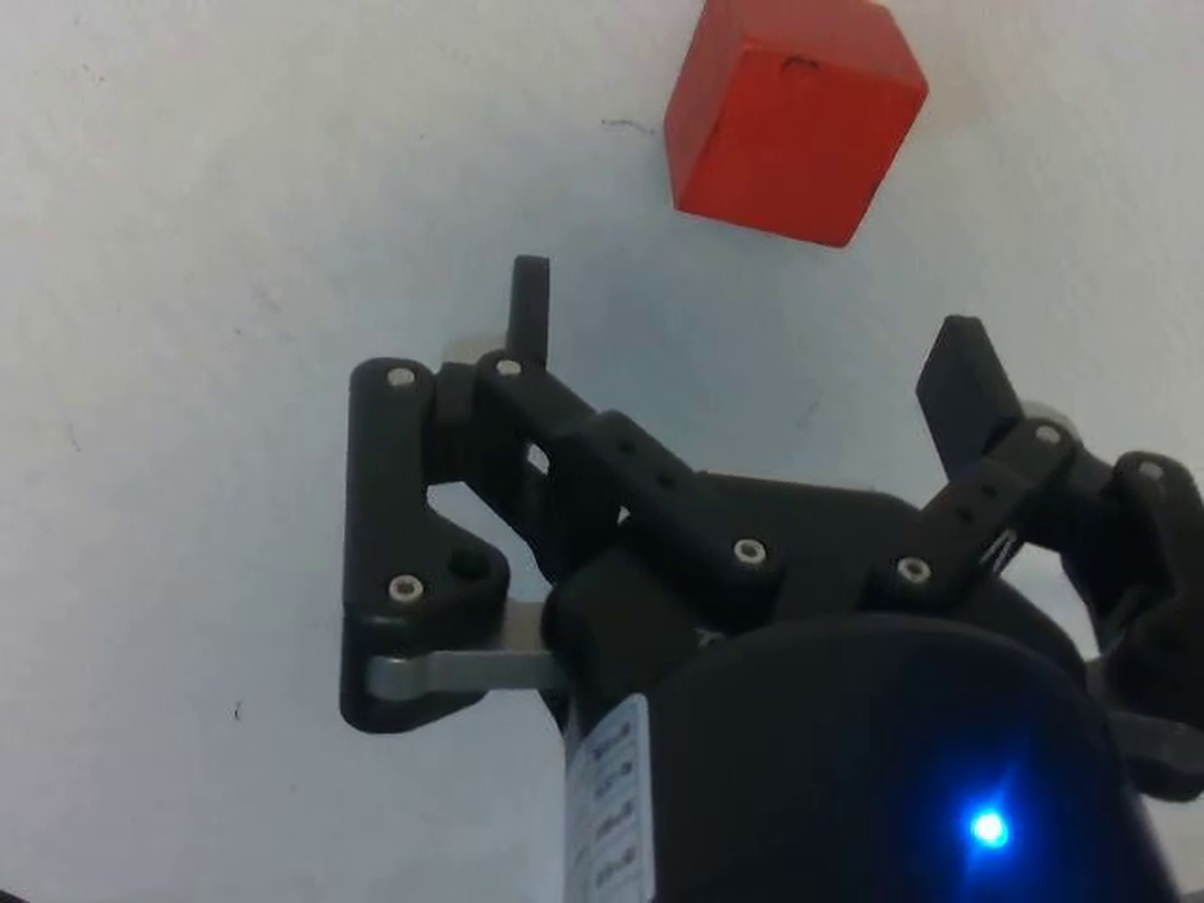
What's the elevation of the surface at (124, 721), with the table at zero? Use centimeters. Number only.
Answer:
0.0
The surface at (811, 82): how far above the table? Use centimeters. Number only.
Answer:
5.1
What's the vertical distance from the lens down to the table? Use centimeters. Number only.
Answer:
31.2
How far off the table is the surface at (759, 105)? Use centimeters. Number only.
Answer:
5.2
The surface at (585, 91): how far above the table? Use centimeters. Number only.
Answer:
0.0
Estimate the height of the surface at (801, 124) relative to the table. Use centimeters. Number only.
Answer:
5.1
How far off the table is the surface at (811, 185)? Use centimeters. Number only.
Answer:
5.1
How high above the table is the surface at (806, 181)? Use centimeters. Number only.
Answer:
5.1
